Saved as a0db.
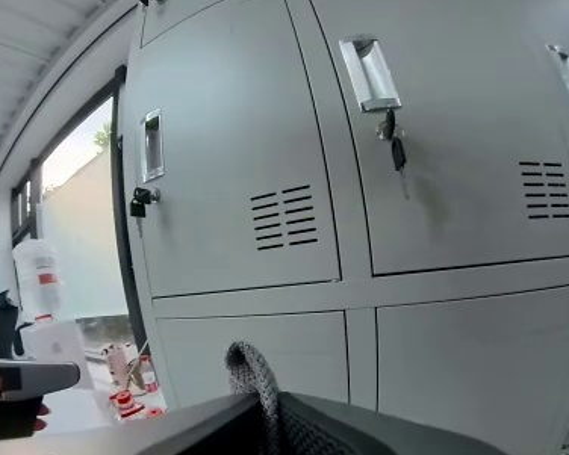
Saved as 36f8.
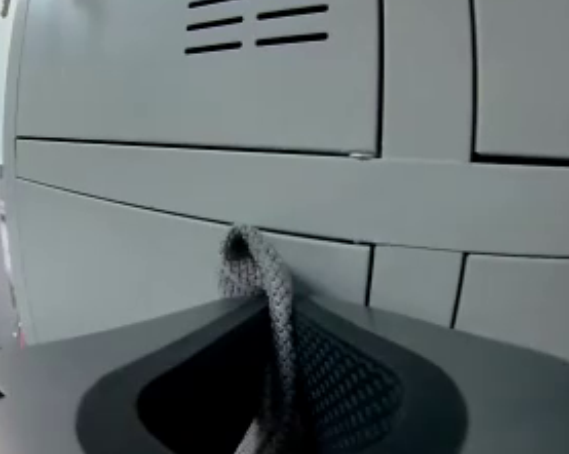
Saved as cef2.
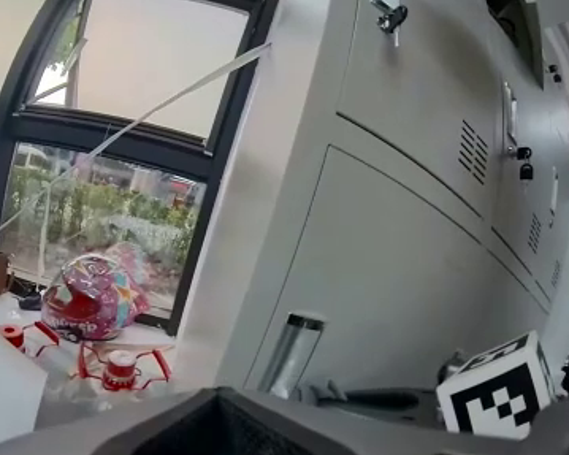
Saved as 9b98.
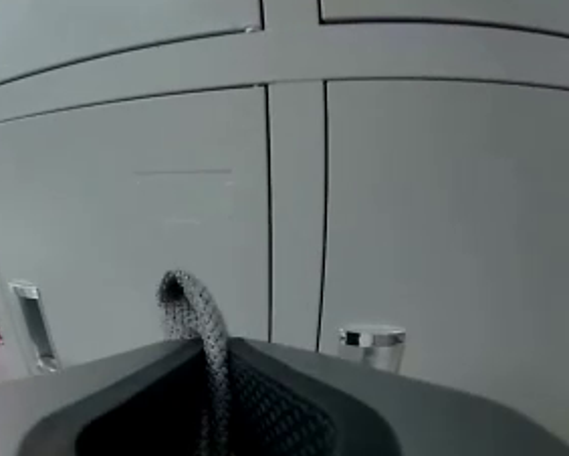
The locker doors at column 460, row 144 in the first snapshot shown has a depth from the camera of 20.3 centimetres.
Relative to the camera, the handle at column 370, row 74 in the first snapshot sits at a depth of 23.3 centimetres.
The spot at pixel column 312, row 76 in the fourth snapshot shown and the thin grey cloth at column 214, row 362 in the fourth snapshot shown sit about 14.1 centimetres from each other.
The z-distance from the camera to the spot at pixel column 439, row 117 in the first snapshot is 21.1 centimetres.
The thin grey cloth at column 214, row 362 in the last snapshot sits 10.0 centimetres from the camera.
